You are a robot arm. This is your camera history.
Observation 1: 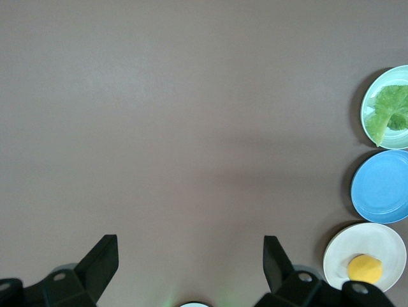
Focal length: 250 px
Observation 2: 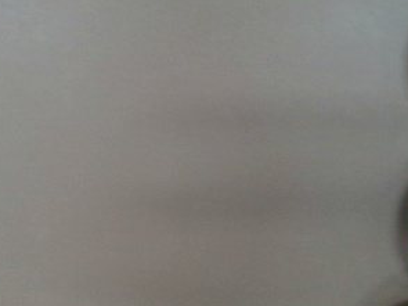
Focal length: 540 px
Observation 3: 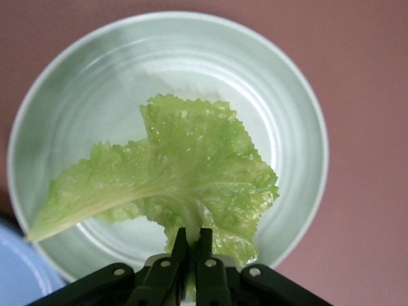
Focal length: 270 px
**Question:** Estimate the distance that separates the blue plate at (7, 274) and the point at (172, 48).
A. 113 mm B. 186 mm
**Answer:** B

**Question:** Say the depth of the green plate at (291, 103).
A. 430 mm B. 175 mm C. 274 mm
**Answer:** B

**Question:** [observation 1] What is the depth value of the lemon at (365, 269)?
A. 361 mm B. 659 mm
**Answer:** B

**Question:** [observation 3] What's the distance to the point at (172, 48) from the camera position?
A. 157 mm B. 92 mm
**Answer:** A

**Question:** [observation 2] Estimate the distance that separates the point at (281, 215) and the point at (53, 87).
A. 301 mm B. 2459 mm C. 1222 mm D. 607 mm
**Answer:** A

